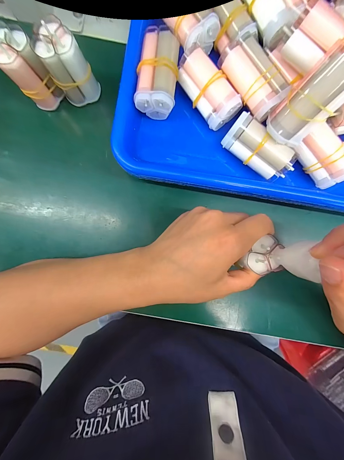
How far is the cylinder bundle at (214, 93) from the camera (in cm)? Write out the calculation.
Edges: (183, 54), (230, 119)
Physical size ≈ 7.5 cm
Size in pixels = √((230 - 183)² + (119 - 54)²) = 80 px
Focal length ≈ 200 px
Distance = focal length · physical size / size in pixels = 200 · 7.5 / 80 = 18.8 cm
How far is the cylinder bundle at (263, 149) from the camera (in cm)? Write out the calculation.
Edges: (234, 123), (293, 170)
Physical size ≈ 7.2 cm
Size in pixels = √((293 - 234)² + (170 - 123)²) = 75 px
Distance = focal length · physical size / size in pixels = 200 · 7.2 / 75 = 19.2 cm
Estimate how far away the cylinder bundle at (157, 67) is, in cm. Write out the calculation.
Edges: (163, 25), (151, 119)
Physical size ≈ 8.7 cm
Size in pixels = √((163 - 151)² + (119 - 25)²) = 95 px
Distance = focal length · physical size / size in pixels = 200 · 8.7 / 95 = 18.3 cm
